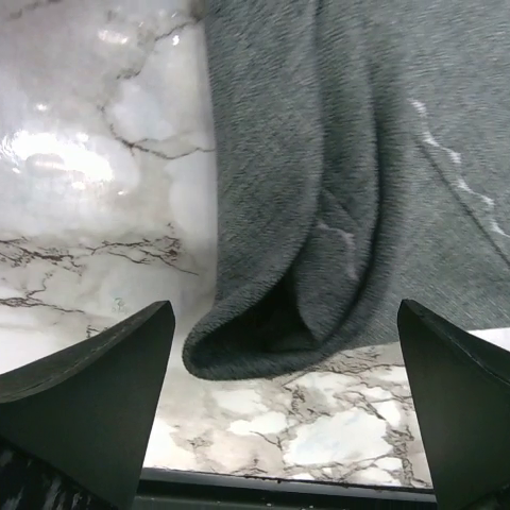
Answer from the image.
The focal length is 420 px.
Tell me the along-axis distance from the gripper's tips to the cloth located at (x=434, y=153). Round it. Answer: Approximately 0.05m.
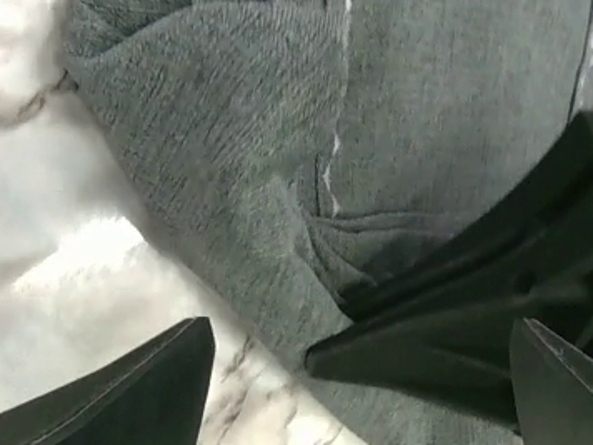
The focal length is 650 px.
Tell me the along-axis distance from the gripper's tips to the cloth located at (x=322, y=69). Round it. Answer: Approximately 0.08m.
